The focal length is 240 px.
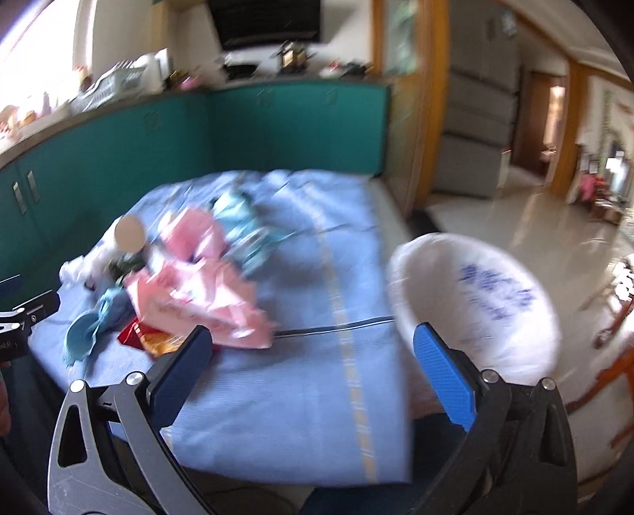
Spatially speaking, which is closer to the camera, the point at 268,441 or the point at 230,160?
the point at 268,441

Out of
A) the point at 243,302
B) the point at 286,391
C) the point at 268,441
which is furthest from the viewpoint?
the point at 243,302

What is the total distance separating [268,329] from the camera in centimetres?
19.7

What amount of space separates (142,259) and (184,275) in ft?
0.392

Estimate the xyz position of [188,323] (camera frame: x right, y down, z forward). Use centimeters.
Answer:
(-10.1, 5.4, 17.4)

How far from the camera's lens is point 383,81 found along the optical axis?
1.343 m

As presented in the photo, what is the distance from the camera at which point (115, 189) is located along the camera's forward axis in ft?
2.292

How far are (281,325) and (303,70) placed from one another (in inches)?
77.38

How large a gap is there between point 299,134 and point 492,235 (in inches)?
59.87

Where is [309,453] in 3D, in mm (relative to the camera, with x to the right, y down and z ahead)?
(-3, 144, 136)

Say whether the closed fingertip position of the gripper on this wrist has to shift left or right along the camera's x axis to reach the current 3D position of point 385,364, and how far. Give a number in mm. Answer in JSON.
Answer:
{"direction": "right", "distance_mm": 63}

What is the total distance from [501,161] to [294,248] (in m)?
2.090

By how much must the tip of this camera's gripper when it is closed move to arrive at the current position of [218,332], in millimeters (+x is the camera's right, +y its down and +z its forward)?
(-78, 24, 52)

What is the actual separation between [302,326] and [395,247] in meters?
1.020

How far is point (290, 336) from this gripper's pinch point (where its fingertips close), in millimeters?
101

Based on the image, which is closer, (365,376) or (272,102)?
(365,376)

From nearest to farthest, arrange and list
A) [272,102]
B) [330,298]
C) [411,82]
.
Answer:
[330,298]
[411,82]
[272,102]

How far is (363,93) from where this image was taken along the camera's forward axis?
4.609 ft

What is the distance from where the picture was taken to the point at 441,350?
84 mm

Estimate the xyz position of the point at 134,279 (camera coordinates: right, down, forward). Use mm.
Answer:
(-151, 19, 165)

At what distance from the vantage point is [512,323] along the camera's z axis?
306 mm

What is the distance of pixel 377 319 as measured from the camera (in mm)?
235

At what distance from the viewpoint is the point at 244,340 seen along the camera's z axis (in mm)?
183

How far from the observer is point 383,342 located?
21.3cm

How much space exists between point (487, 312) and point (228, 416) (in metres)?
0.439

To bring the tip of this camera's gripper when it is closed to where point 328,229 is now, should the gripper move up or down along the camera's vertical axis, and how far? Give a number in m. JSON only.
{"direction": "up", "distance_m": 0.078}

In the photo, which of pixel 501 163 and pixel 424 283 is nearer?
pixel 424 283
